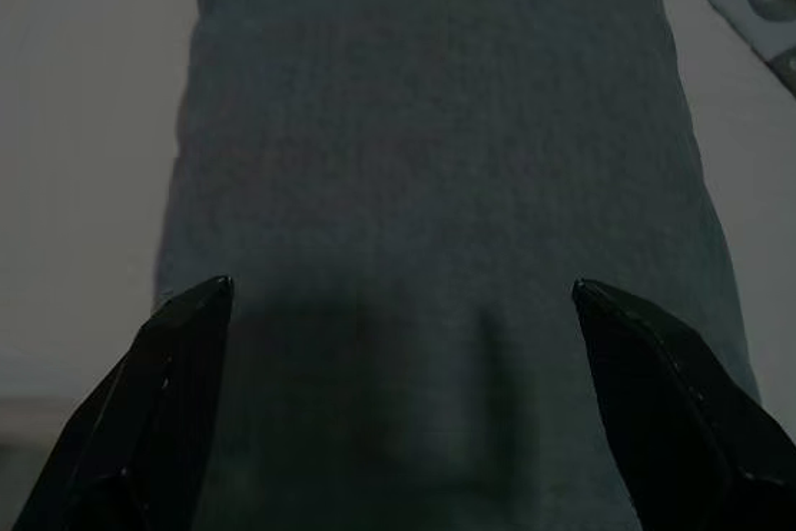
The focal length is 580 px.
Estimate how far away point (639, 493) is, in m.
0.085
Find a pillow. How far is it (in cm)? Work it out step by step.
Pixel: (428, 155)
Opposite edges: (163, 226), (720, 226)
Apparent size = 720 - 163 = 557 px
Physical size ≈ 21.3 cm
Depth = focal length × physical size / apparent size = 580 × 21.3 / 557 = 22.2 cm
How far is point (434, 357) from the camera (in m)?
0.177
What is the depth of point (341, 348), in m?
0.176
